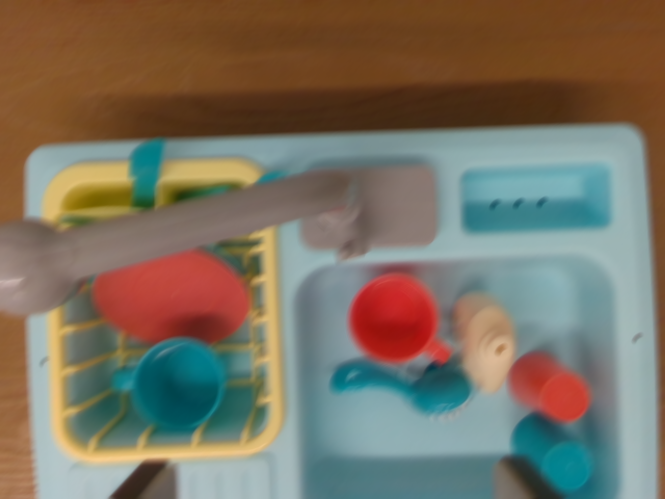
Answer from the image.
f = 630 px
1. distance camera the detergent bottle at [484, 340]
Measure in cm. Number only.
37.0
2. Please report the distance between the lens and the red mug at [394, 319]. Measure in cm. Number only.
45.7
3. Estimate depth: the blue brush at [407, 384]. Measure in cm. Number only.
44.1
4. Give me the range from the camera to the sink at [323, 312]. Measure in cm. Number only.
45.4
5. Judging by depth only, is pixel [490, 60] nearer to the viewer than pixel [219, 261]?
no
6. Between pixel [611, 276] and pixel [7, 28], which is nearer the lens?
pixel [611, 276]
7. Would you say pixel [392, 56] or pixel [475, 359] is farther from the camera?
pixel [392, 56]
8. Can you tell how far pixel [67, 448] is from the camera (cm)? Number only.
38.4
